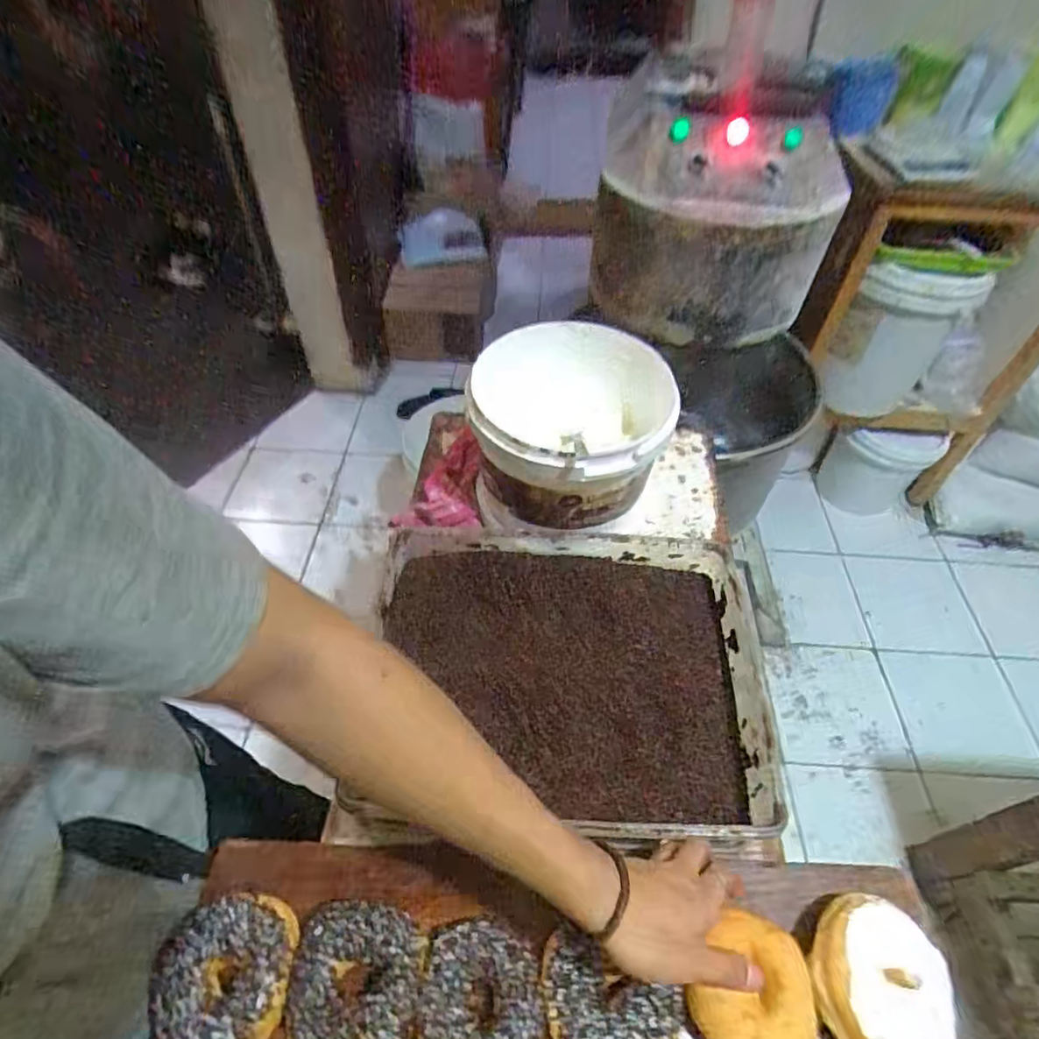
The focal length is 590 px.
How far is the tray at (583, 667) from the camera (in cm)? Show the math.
Endpoints: (386, 639), (755, 639)
True size ≈ 34.9 cm
Size in the image = 755 − 386 = 369 px
Distance from the camera = focal length × true size / size in the image = 590 × 34.9 / 369 = 55.8 cm
